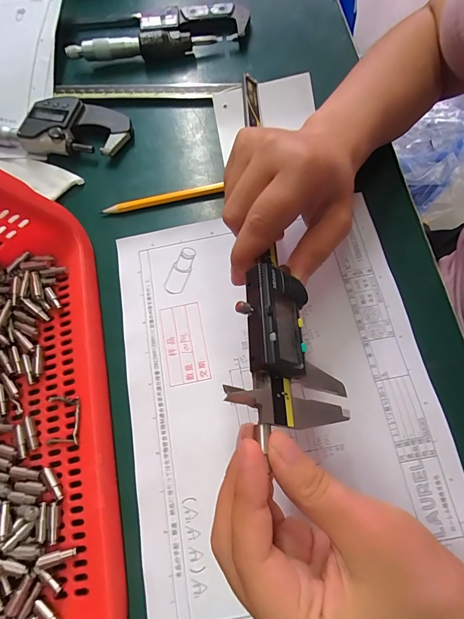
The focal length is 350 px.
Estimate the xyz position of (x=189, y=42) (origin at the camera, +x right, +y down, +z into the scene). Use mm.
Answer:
(-42, -261, 343)

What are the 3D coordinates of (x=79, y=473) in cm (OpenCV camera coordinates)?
(-10.1, 10.8, 23.1)

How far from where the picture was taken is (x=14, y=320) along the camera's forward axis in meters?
0.268

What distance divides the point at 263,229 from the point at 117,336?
0.503 ft

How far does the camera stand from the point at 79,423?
0.236 meters

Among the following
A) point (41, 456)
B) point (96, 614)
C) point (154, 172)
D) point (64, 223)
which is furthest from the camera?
point (154, 172)

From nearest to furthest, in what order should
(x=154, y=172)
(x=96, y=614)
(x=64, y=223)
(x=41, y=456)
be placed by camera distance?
1. (x=96, y=614)
2. (x=41, y=456)
3. (x=64, y=223)
4. (x=154, y=172)

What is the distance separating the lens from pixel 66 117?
12.31 inches

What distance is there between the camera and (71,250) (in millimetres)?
279

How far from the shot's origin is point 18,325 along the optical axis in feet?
0.872

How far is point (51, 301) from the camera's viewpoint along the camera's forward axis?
0.265 metres

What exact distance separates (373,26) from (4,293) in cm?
193.6

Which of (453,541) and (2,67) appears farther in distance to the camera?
(2,67)

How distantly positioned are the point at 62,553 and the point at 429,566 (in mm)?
202

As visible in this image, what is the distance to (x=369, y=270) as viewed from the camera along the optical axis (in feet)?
0.888

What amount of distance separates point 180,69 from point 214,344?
0.288m

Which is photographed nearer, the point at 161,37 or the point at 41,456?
the point at 41,456

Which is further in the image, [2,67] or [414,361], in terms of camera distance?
[2,67]

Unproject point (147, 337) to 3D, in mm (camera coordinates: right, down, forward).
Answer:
(-64, 22, 268)

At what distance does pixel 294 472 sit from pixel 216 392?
11.5 centimetres

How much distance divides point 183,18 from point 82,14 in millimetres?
113

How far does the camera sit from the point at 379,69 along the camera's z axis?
0.886 feet

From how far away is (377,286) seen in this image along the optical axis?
0.266 metres
